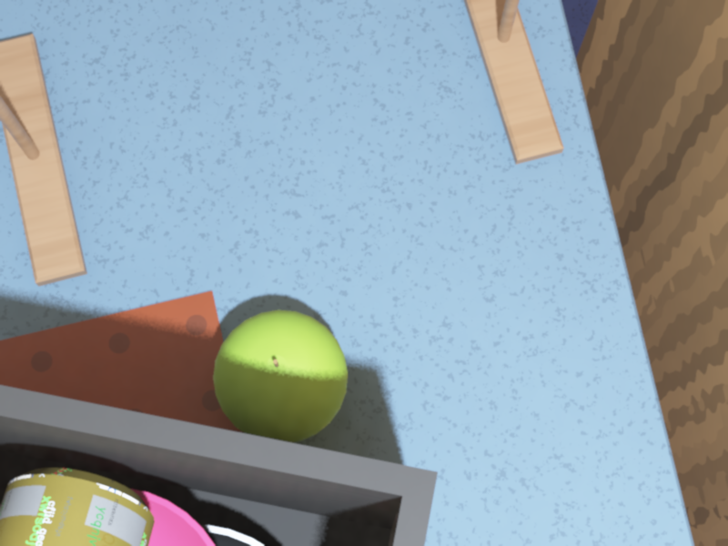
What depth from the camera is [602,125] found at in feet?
3.766

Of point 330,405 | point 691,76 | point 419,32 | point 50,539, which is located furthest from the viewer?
point 691,76

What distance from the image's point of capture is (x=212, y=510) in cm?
72.8

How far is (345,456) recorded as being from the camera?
20.47 inches

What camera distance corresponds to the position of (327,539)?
0.724m

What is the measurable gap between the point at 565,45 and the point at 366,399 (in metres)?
0.260

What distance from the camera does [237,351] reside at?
691 millimetres

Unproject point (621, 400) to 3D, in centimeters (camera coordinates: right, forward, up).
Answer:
(15.2, 74.9, -7.5)

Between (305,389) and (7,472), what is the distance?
189 millimetres

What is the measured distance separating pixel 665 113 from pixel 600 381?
0.948 ft

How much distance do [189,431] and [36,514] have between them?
0.319 ft

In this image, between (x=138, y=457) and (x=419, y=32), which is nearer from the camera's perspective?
(x=138, y=457)

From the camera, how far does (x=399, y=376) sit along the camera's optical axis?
75.3 cm

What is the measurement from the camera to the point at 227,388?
691mm

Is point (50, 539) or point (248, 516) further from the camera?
point (248, 516)

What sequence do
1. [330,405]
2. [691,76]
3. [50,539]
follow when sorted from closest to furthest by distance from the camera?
[50,539]
[330,405]
[691,76]

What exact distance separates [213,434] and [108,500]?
0.085 metres

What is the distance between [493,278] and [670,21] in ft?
0.884

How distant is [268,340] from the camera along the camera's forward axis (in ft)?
2.257

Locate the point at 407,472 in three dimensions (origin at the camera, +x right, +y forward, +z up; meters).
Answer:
(0.018, 0.518, -0.081)

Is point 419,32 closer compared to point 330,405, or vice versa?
point 330,405

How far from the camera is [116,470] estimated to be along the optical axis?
0.702 meters

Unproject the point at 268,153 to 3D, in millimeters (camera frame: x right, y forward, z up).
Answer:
(-59, 789, 74)
